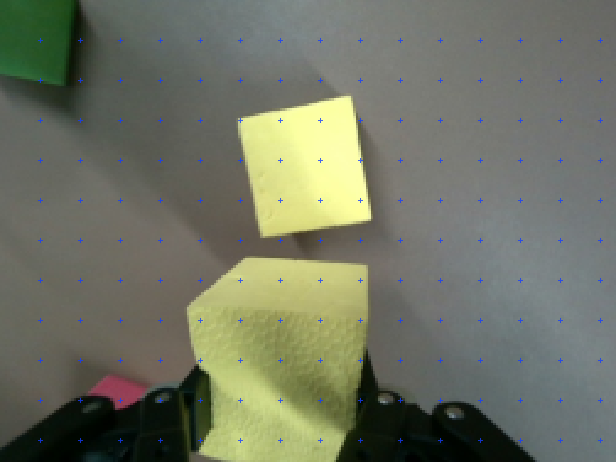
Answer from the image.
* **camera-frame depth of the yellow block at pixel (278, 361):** 12.0 centimeters
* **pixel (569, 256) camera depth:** 23.9 centimeters
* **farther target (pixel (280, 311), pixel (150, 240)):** Pixel (150, 240)
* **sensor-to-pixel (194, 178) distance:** 25.9 centimeters
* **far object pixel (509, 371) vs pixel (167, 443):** Pixel (509, 371)
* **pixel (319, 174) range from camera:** 18.9 centimeters
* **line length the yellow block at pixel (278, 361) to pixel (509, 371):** 21.6 centimeters
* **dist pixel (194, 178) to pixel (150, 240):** 5.9 centimeters
